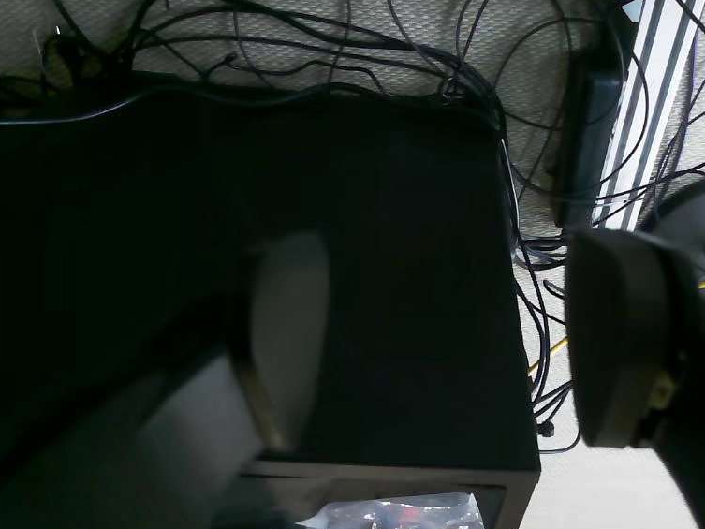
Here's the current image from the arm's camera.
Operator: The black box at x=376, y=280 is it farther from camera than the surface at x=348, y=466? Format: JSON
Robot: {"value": true}
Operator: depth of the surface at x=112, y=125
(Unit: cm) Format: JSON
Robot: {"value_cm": 50.7}
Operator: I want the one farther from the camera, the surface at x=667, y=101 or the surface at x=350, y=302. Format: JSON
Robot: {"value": "surface at x=667, y=101"}
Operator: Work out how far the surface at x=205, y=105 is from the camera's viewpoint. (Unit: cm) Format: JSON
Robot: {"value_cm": 55.4}
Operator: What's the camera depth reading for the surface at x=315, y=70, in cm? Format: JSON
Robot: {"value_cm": 58.4}
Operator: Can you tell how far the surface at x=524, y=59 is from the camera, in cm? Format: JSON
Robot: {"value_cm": 52.6}
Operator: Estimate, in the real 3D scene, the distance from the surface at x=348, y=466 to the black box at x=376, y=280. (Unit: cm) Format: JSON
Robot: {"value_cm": 13.1}
